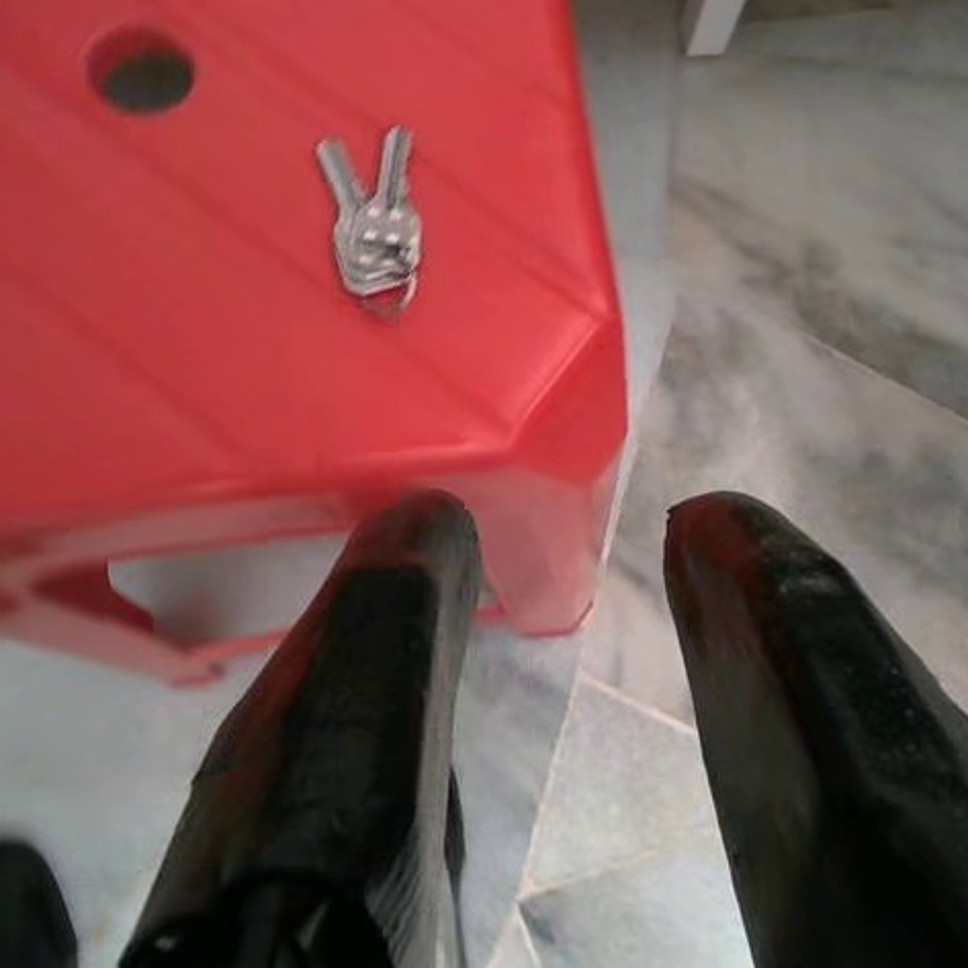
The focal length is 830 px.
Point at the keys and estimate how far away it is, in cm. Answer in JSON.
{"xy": [375, 217], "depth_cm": 23.6}
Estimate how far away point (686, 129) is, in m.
0.78
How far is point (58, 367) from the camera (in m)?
0.23
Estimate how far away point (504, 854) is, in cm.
59.6
